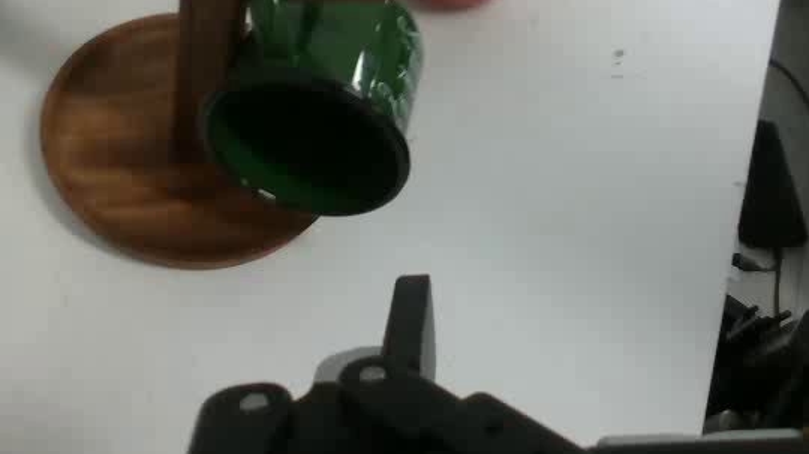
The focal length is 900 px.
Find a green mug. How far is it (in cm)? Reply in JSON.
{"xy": [307, 119], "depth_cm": 44.5}
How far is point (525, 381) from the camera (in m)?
0.475
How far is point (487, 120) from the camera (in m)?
0.543
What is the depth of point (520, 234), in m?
0.515
